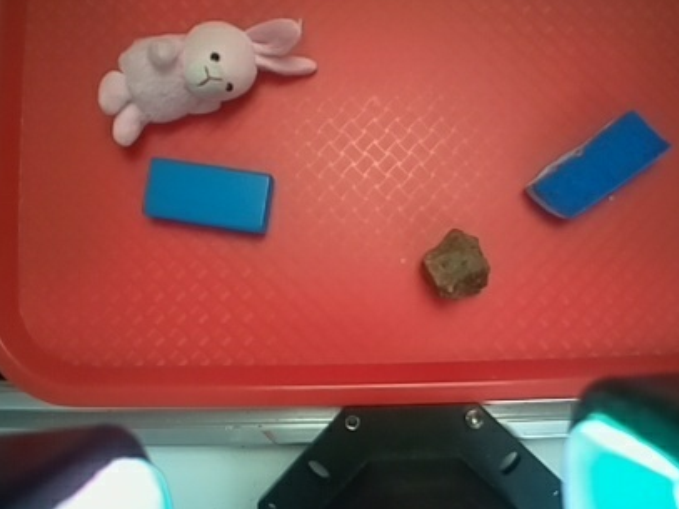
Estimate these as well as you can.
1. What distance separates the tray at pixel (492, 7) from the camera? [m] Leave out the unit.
0.293
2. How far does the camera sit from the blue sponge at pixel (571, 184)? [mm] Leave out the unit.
277
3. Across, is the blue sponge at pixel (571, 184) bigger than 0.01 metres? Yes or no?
Yes
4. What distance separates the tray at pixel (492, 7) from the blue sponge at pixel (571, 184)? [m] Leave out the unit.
0.106
